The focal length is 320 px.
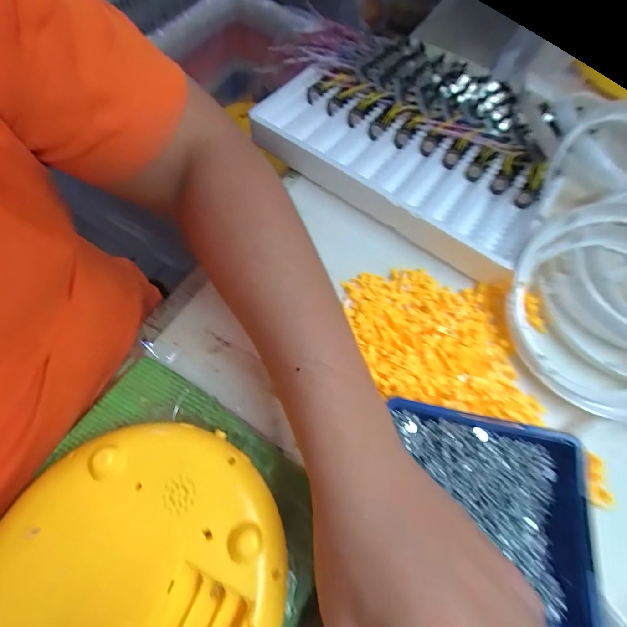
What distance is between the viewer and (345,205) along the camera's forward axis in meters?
0.386

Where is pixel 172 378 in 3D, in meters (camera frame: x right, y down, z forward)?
(-0.120, 0.055, 0.272)

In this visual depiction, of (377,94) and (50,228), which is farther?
(377,94)

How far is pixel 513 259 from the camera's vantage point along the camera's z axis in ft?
1.042

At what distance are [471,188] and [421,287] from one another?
152mm

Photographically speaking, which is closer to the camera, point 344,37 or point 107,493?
point 107,493

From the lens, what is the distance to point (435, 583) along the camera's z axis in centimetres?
13.7

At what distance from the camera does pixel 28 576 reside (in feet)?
0.595

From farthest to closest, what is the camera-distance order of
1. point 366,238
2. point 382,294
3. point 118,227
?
point 118,227
point 366,238
point 382,294

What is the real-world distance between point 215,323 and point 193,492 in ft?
0.492

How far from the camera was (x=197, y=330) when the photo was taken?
307 mm

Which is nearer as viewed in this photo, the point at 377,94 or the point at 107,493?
the point at 107,493

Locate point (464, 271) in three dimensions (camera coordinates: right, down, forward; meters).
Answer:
(0.163, -0.045, 0.347)

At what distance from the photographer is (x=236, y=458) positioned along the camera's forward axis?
22.3 cm

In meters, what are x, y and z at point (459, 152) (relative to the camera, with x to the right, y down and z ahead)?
(0.178, -0.196, 0.391)

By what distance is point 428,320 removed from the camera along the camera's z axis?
0.314 meters

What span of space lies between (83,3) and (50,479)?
0.858ft

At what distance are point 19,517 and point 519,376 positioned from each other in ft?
1.289

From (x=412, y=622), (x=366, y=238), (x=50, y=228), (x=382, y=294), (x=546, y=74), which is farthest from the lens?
(x=546, y=74)

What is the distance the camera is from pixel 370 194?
34.9 cm

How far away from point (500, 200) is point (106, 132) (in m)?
0.401

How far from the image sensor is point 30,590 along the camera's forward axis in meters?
0.179

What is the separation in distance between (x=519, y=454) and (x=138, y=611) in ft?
0.866
